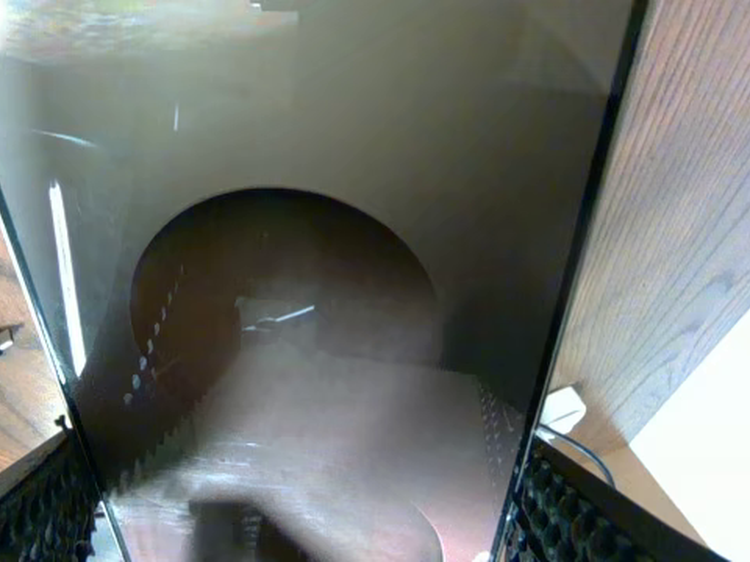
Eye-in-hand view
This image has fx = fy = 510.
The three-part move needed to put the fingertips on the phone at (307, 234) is 0 millimetres right, 44 millimetres up and 2 millimetres forward.
